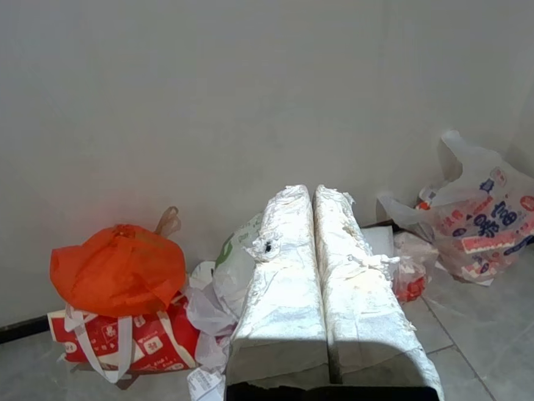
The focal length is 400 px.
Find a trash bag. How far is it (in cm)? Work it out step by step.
Location: (479, 216)
Opposite edges: (433, 243), (507, 163)
Span in the image = √((507 - 433)² + (243 - 163)²) = 109 px
Physical span ≈ 25.8 cm
Distance from the camera = focal length × physical span / span in the image = 400 × 25.8 / 109 = 94.7 cm
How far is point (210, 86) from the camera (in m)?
0.724
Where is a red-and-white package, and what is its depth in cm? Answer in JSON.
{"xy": [165, 334], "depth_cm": 80.8}
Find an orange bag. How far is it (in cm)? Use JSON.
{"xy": [118, 274], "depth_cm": 71.1}
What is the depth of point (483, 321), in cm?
91.4
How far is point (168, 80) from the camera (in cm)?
69.4
